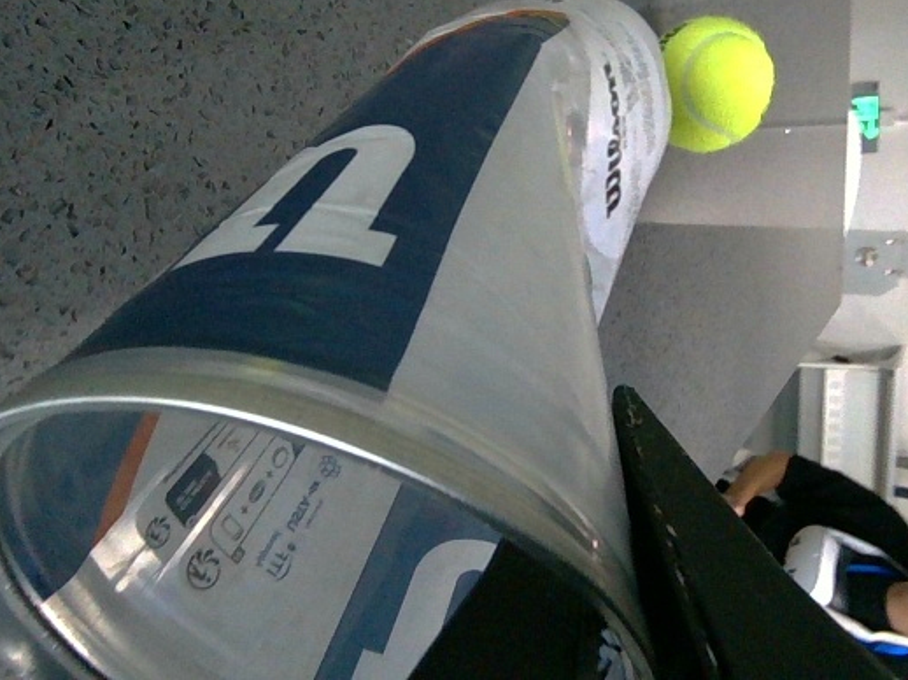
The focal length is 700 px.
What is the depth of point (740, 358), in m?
0.606
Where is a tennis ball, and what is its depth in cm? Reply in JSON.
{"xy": [716, 58], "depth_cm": 33.3}
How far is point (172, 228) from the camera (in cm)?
15.9
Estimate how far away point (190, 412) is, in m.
0.060
